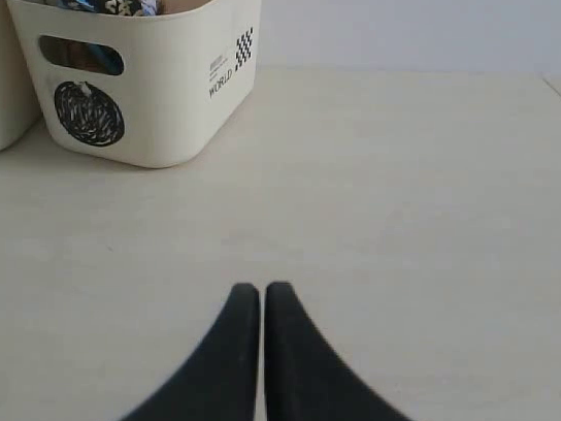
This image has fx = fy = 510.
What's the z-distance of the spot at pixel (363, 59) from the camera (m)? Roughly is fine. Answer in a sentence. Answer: The distance between the lens and the spot at pixel (363, 59) is 0.66 metres.
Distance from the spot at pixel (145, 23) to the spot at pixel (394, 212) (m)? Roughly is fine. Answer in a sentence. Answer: The segment joining the spot at pixel (394, 212) and the spot at pixel (145, 23) has a length of 0.25 metres.
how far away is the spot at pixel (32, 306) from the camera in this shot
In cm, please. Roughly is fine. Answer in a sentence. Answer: In this image, the depth of the spot at pixel (32, 306) is roughly 33 centimetres.
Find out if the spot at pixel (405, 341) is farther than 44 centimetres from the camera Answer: no
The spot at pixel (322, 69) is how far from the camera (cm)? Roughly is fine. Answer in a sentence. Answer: Seen from the camera, the spot at pixel (322, 69) lies at a depth of 66 centimetres.
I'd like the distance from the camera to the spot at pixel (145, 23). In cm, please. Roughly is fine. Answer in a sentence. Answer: Measured from the camera, the spot at pixel (145, 23) is 36 centimetres away.
